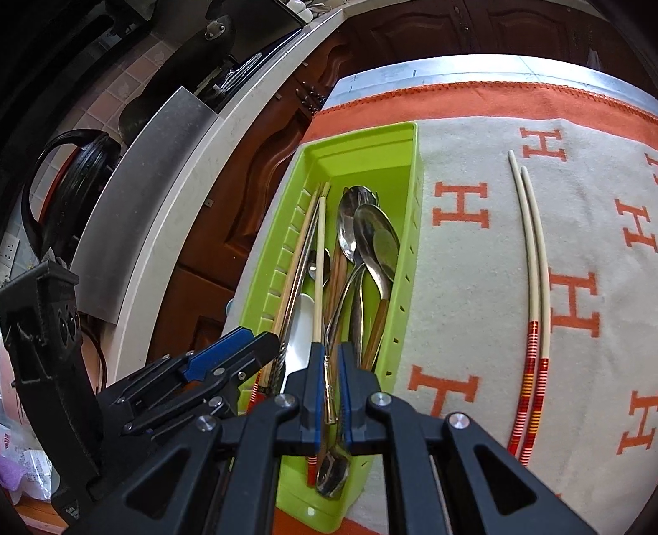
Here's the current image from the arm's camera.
Which is closer to where the photo was taken from, the spot at [238, 192] or the spot at [182, 376]? the spot at [182, 376]
camera-to-spot at [424, 234] minus camera-to-spot at [469, 337] (cm)? 4.6cm
I need to know which of the spot at [141, 215] and the spot at [501, 119] is farther from the camera. the spot at [141, 215]
what depth is the spot at [184, 324] at
Measure in cm. 30.5cm
Tell me how far it is between the spot at [141, 215] and the spot at [182, 376]. Measure in cm. 25.2cm
Checking: how far is the spot at [469, 337] from the spot at [184, 324] (cm)? 33.3cm
